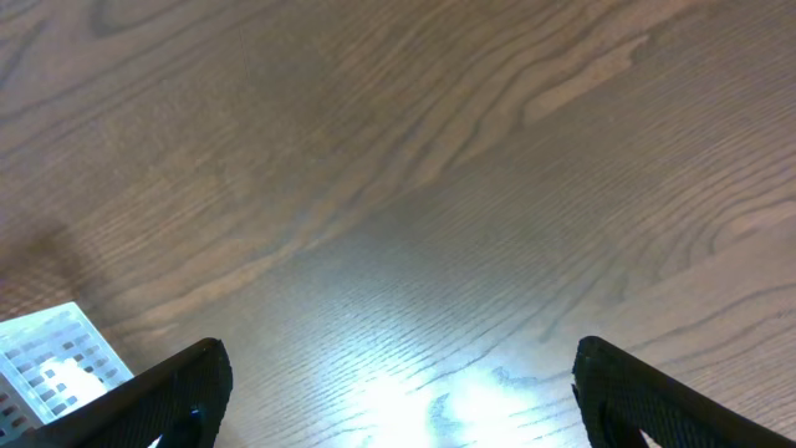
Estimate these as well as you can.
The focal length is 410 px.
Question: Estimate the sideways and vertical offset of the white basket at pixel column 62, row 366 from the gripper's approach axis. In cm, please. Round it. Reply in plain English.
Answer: The sideways and vertical offset from the gripper's axis to the white basket at pixel column 62, row 366 is 27 centimetres to the left and 17 centimetres down.

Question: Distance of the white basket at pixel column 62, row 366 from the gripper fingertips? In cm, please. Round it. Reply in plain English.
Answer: The gap between the jaw tips and the white basket is about 37 centimetres.

